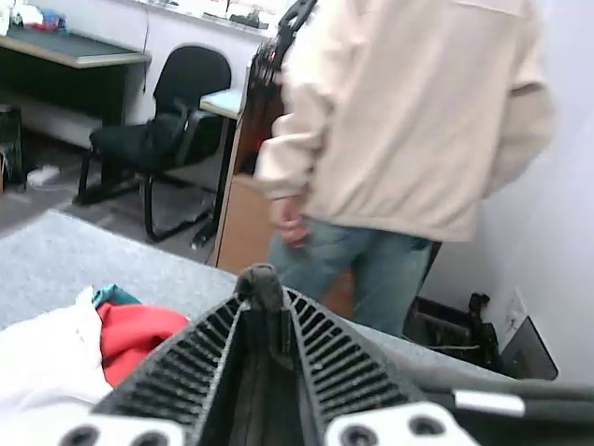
The surface at 271,286 is at a depth of 0.12 m.
Of the surface at 160,211 and the surface at 264,220, the more remote from the camera is the surface at 160,211.
The depth of the surface at 174,165 is 1.83 m.
The camera's distance to the surface at 133,116 comes out to 2.29 m.
The surface at 43,138 is at a depth of 2.41 m.
The distance separating the surface at 43,138 and the surface at 174,165 is roughly 1.11 m.
From the look of it, the surface at 133,111 is 2.28 m from the camera.
